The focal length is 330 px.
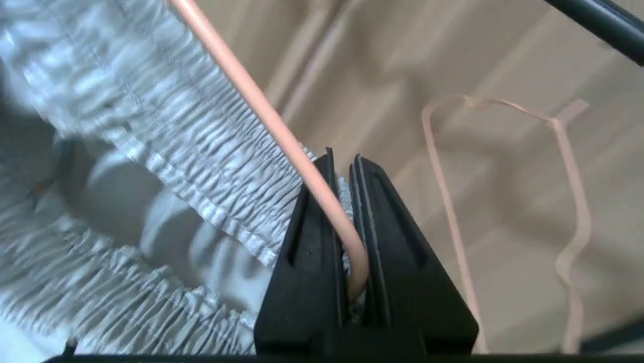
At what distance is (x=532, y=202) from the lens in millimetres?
525

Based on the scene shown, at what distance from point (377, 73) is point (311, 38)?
0.144m

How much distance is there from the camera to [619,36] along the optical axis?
1.240ft

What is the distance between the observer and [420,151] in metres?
0.620

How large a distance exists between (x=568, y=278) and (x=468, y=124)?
0.970 feet

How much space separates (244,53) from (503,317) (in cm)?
79.4

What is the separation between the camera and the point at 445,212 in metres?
0.618

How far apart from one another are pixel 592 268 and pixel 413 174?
314 mm

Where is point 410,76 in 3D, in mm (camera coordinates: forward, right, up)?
(580, 159, 190)

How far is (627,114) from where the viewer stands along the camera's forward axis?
424 mm

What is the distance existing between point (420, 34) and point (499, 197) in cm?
30.4

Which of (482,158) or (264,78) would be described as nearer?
(482,158)

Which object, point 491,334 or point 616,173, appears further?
point 491,334

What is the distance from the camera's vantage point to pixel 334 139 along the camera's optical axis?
2.407 ft

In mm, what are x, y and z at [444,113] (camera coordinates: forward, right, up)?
(567, 215, 121)

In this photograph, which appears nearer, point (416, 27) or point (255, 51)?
point (416, 27)

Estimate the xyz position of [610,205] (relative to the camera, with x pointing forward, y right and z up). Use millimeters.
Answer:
(465, 416, -31)

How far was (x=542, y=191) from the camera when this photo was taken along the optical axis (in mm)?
512

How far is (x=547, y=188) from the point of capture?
0.506m

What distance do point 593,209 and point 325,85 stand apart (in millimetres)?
500

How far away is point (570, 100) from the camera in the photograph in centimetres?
45.3
